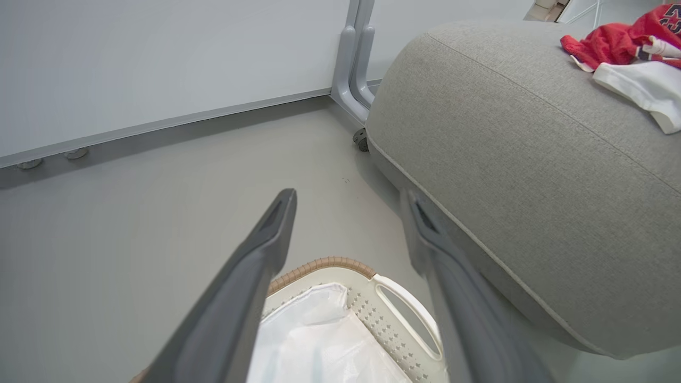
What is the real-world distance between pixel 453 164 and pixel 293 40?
419mm

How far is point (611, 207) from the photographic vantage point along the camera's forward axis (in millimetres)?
279

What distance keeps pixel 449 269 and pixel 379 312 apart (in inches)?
11.14

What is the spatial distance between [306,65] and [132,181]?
0.442m

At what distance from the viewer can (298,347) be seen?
0.327 meters

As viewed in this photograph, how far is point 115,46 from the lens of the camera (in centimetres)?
37.5

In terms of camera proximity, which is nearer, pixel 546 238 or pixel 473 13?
pixel 546 238

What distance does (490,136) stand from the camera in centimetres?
35.0

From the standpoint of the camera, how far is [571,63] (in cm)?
35.6

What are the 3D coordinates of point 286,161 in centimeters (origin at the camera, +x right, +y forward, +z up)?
(-12.7, 60.4, 5.0)

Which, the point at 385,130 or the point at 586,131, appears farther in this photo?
the point at 385,130

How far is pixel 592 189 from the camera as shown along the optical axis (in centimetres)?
28.8

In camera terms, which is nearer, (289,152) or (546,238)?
(546,238)

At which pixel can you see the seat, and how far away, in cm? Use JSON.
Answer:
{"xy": [532, 159], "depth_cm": 32.1}

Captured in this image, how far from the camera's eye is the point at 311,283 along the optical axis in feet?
1.041

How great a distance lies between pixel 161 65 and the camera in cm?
43.2

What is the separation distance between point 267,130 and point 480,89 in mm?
486

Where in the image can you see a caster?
(361,139)

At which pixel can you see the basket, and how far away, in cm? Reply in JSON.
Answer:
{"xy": [372, 314], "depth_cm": 33.0}

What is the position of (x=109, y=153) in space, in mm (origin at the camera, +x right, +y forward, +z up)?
(-472, 511, 60)
